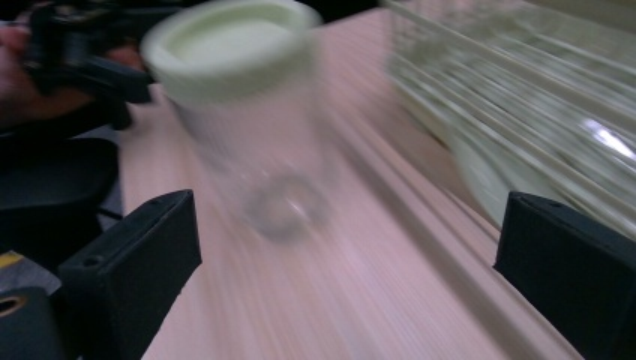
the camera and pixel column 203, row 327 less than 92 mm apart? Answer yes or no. no
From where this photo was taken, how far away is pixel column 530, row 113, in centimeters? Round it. 26 cm
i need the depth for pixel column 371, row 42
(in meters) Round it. 0.41 m
